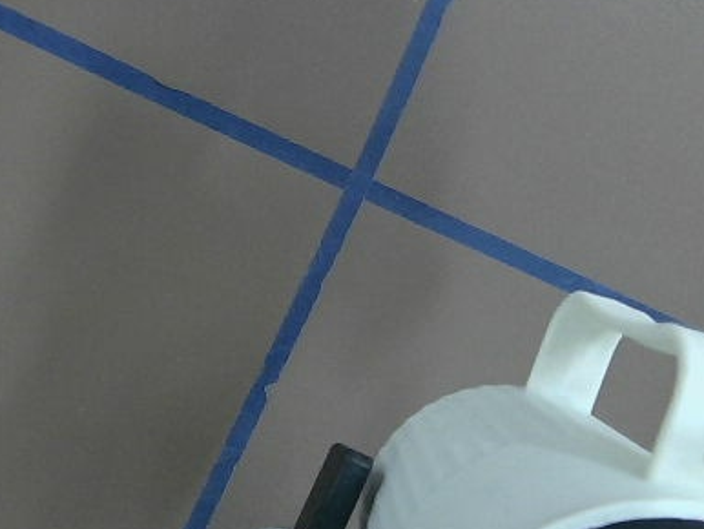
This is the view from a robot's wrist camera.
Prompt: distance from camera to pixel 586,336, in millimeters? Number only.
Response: 231

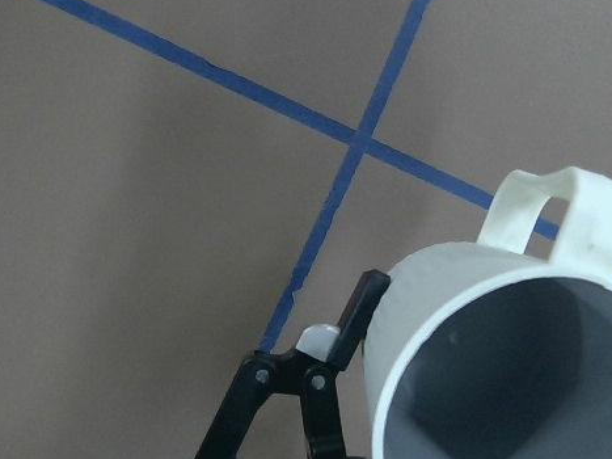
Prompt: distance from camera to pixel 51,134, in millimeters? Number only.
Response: 369

